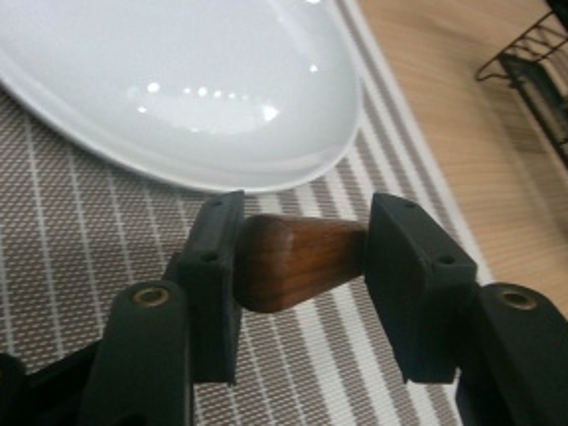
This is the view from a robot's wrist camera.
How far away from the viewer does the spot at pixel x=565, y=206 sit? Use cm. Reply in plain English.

The estimated depth of the spot at pixel x=565, y=206 from the camera is 37.1 centimeters.

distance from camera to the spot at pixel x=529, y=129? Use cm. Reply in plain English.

The distance from the camera to the spot at pixel x=529, y=129 is 40.6 centimeters.

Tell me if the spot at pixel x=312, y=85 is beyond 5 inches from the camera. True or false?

true

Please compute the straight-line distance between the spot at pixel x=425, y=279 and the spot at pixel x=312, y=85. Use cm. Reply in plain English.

Going straight from the spot at pixel x=425, y=279 to the spot at pixel x=312, y=85 covers 18.9 centimeters.

